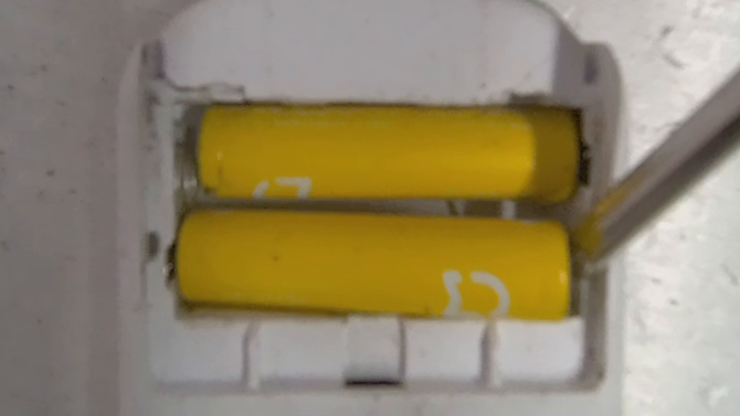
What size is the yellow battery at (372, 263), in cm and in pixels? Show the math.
True size ≈ 4.1 cm
Edges: (174, 255), (570, 272)
Apparent size = √((570 − 174)² + (272 − 255)²) = 396 px
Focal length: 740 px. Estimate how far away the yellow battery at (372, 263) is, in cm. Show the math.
Depth = focal length × true size / apparent size = 740 × 4.1 / 396 = 7.7 cm
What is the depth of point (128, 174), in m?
0.08
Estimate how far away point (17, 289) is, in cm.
9.7
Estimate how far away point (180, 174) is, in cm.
8.2
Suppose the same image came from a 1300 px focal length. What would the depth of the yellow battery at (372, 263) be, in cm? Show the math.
Depth = focal length × true size / apparent size = 1300 × 4.1 / 396 = 13.5 cm
